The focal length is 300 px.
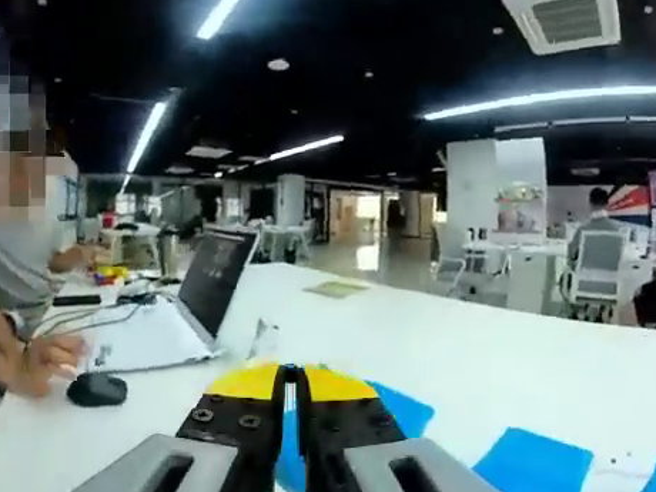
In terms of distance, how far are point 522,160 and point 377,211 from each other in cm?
240.0

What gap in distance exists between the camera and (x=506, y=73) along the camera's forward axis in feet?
7.62

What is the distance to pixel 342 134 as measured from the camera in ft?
15.19

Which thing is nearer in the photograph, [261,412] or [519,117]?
[261,412]

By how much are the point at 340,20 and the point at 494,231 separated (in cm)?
303.0

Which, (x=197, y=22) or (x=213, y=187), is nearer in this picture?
(x=197, y=22)

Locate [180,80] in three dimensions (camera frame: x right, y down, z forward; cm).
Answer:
(-167.2, -191.9, 280.7)

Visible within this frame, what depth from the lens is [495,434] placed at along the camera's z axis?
0.973 feet

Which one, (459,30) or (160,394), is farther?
(459,30)

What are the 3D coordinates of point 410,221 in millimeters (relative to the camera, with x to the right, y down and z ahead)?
(1348, -379, 4810)

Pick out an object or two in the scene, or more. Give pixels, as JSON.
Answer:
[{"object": "bins", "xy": [525, 475]}]

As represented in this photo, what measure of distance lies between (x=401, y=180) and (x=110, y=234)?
201.59 inches

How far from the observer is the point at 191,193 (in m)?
4.76

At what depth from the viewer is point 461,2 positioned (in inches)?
59.42

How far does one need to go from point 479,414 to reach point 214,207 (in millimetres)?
5043

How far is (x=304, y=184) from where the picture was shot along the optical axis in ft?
15.88

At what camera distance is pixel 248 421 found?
6.6 cm

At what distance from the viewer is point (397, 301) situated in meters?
0.97
